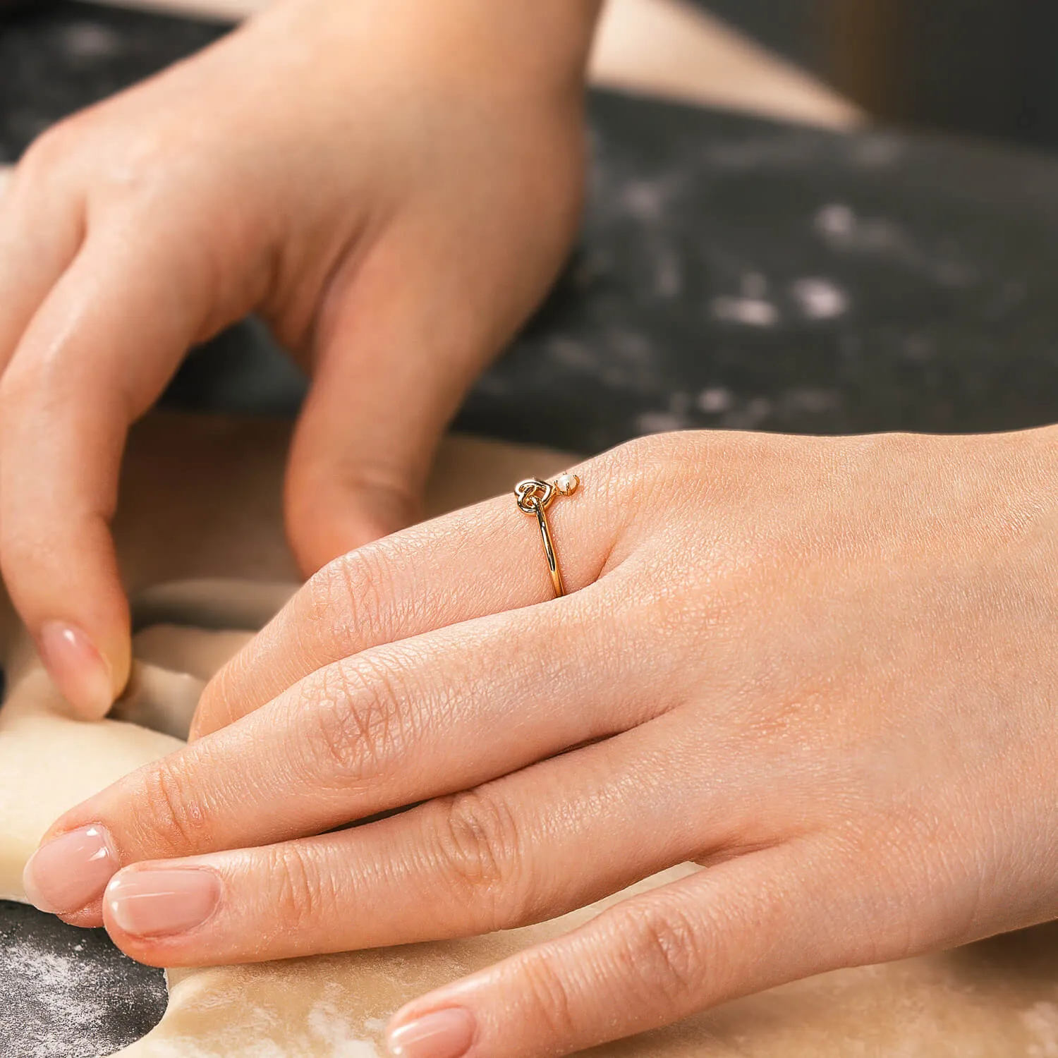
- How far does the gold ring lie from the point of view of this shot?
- 25.7 centimeters
